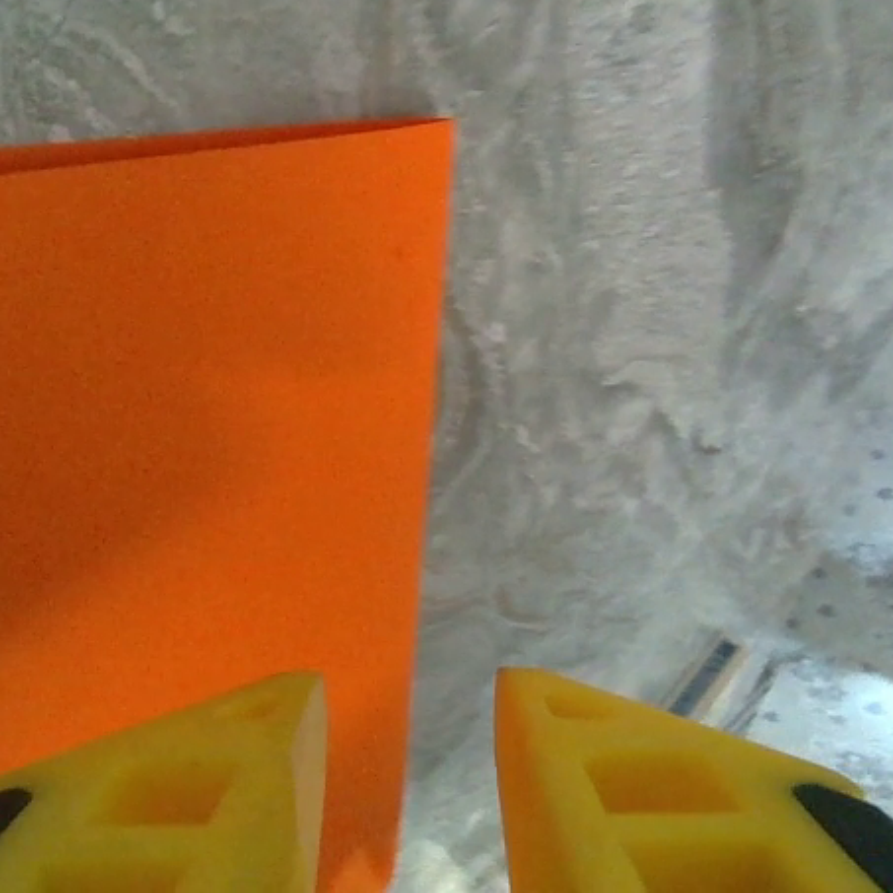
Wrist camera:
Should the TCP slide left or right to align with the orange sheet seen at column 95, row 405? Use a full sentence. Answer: For alignment with the orange sheet seen at column 95, row 405, the direction of travel is left.
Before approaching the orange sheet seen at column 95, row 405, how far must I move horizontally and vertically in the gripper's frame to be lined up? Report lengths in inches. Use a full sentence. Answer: The sideways and vertical offset from the gripper's axis to the orange sheet seen at column 95, row 405 is 1.5 inches left and 1.3 inches up.
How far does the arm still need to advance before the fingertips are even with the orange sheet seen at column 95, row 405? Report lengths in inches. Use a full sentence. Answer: In the pointing direction, the distance still to close between the jaws and the orange sheet seen at column 95, row 405 is 0.6 inches.
